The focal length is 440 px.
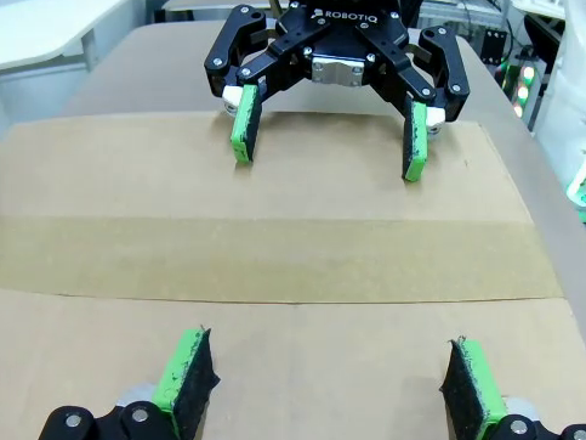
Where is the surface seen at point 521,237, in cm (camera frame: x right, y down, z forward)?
(11.3, 0.8, 19.7)

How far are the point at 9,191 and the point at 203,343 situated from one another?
0.187 meters

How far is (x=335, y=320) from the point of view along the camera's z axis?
16.8 centimetres

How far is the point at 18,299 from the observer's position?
174mm

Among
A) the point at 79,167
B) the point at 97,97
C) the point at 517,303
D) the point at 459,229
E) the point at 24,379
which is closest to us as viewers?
the point at 24,379

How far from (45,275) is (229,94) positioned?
0.135 meters

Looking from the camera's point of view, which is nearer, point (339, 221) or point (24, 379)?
point (24, 379)

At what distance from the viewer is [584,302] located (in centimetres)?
29.1

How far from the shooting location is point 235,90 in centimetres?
23.5

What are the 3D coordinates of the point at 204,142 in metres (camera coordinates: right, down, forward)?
(-0.053, -0.046, 0.256)

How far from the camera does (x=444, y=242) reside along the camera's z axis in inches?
7.73

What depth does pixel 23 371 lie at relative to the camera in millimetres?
141

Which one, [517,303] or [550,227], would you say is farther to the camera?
[550,227]

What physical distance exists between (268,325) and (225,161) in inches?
4.31

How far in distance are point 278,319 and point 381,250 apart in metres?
0.058

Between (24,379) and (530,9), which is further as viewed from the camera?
(530,9)

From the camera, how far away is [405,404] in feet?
0.438

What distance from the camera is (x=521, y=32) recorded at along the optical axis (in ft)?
5.922

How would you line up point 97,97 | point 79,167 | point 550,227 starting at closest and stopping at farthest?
1. point 79,167
2. point 550,227
3. point 97,97

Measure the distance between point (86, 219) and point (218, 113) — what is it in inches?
4.41

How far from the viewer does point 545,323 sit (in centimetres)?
15.9

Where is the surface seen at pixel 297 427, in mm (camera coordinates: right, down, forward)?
(1, 65, 129)

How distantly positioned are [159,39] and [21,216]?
0.557m
